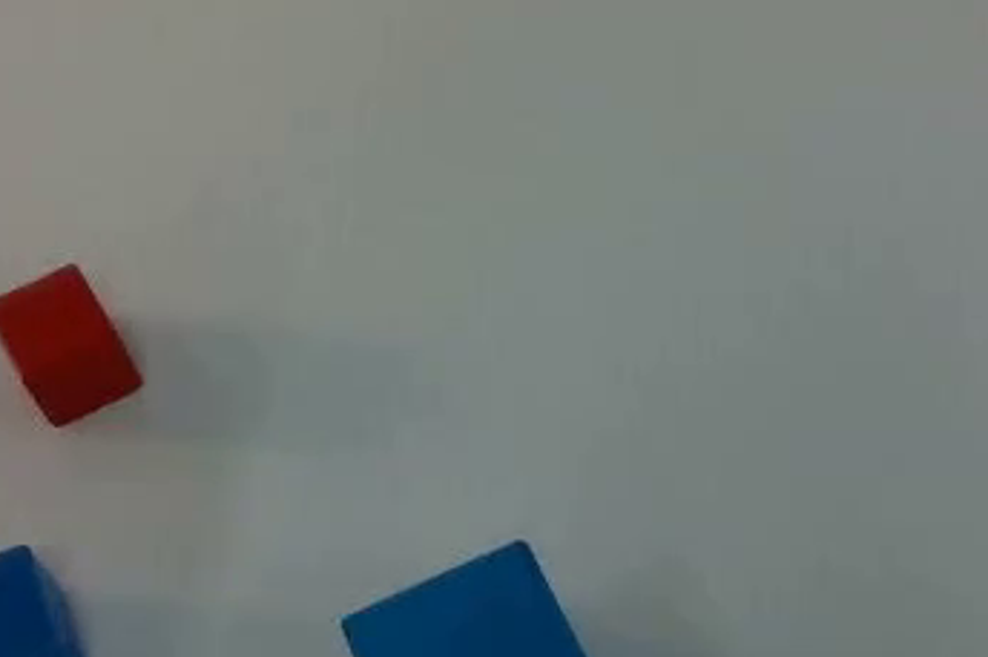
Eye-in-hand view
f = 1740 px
depth reading for the small red block at pixel column 58, row 337: 0.482 meters
the small red block at pixel column 58, row 337 span across: 0.028 meters
